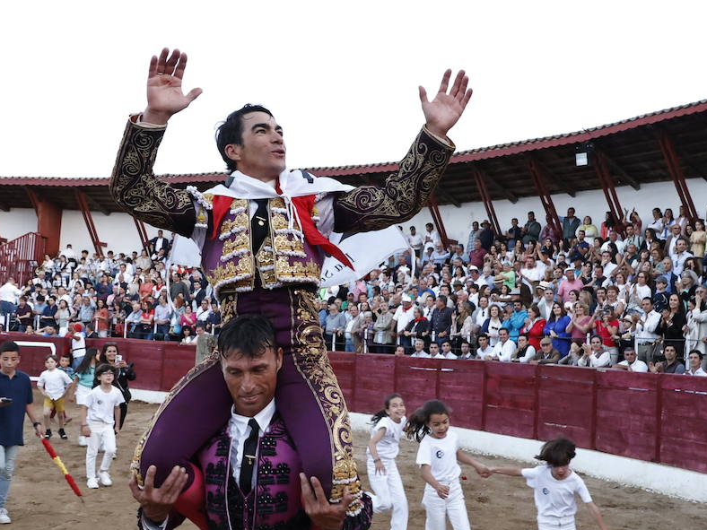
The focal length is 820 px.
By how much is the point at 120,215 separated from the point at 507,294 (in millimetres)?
16606

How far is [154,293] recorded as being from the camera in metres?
19.9

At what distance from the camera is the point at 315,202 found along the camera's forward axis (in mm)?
2731

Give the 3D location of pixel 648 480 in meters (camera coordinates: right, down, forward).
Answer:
(3.58, 2.61, 9.67)

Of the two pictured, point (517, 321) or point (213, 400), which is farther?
point (517, 321)

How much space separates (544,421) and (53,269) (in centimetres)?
1730

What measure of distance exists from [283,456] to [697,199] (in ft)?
47.6

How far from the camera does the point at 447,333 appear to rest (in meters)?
14.1

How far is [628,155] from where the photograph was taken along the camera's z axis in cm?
1554

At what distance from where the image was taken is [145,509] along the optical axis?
7.76ft

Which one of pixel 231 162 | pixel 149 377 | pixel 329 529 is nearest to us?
pixel 329 529

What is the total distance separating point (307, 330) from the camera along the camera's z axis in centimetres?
251

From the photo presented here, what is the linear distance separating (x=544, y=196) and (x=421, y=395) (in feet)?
18.0

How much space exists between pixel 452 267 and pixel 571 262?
2.79 metres

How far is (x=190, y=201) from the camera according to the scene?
2659 millimetres

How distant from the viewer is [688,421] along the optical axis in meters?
9.23

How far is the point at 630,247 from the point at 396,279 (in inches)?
217

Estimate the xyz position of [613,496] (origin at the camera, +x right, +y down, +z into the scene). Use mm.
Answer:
(3009, 2682, 9238)

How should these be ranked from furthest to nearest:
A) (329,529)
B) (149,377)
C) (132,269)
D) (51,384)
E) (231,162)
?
(132,269), (149,377), (51,384), (231,162), (329,529)

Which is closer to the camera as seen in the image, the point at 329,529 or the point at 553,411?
the point at 329,529

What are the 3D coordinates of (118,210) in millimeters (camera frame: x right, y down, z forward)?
(-7360, -1695, 26643)

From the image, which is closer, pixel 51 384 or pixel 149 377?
pixel 51 384

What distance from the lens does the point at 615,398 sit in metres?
10.4
